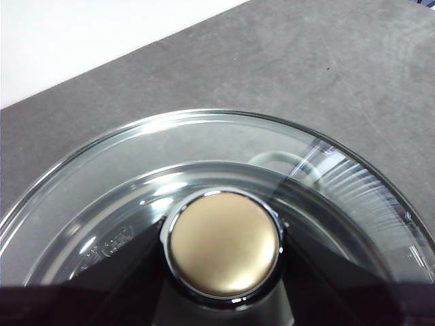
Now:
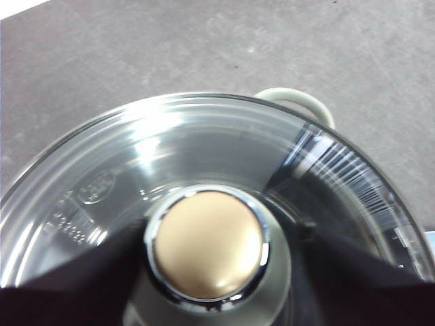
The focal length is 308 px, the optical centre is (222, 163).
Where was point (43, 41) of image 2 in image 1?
[71, 111]
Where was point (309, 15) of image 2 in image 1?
[305, 81]
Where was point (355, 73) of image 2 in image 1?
[350, 131]
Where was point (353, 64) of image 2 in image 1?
[347, 124]
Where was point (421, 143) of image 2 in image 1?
[417, 196]
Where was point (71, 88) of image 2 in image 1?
hidden
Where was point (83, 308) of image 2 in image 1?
on the gripper
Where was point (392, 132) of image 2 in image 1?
hidden
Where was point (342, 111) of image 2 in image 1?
hidden
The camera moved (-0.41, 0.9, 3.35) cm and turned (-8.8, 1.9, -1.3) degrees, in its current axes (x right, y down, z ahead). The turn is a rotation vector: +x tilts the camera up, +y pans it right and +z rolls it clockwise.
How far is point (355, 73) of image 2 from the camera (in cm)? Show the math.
Same point in image 1: (350, 131)
Lens distortion: small
With the camera's turn undone = (350, 131) rotated by (8.8, -1.9, 1.3) degrees = (343, 86)
Disparity in y = 86 - 73 = 13 px
Pixels from centre = 86 - 163 = -77 px
Depth = (focal length * move down - pixels from centre * move ahead) / disparity = (308 * 0.9 - (-77) * 3.35) / 13 = (277.2 - (-257.95)) / 13 = 535.15 / 13 = 41.2 cm
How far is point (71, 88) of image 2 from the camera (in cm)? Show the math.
Same point in image 1: hidden, so can't triangulate
Depth ~ 39.2 cm
